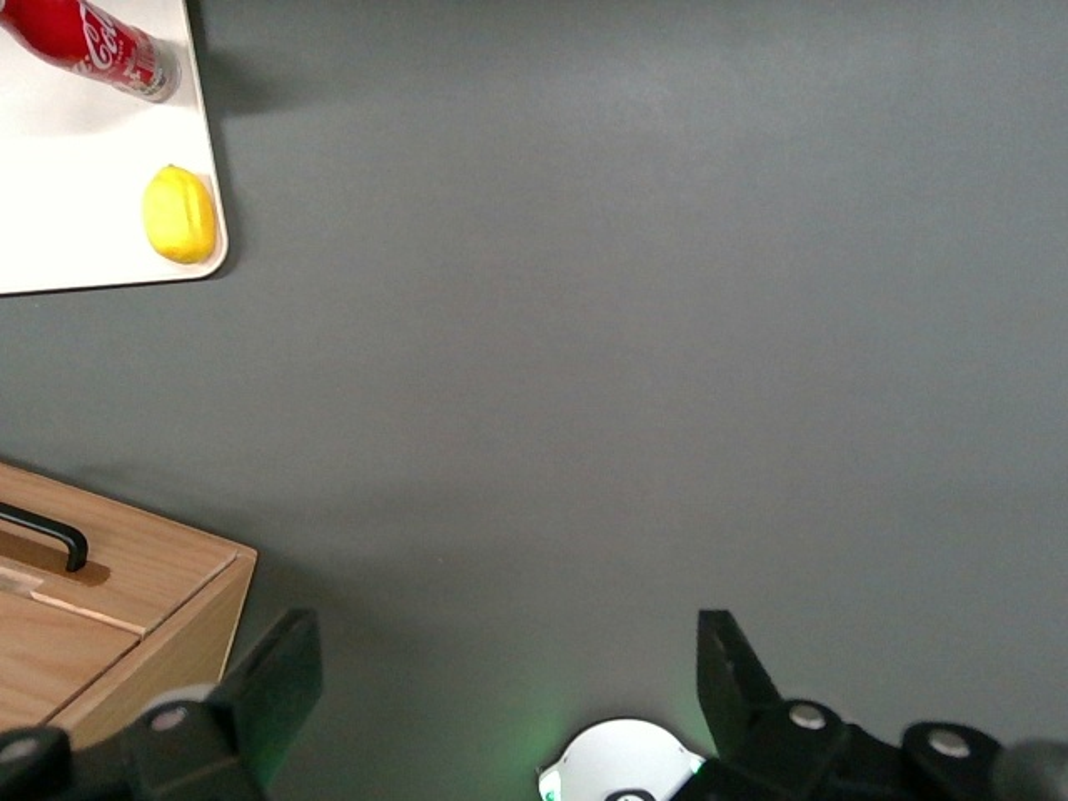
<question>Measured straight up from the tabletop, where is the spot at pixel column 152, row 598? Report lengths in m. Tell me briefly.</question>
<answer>The spot at pixel column 152, row 598 is 0.11 m above the tabletop.</answer>
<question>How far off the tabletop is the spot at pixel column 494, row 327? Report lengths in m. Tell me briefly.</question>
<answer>The spot at pixel column 494, row 327 is 0.00 m above the tabletop.</answer>
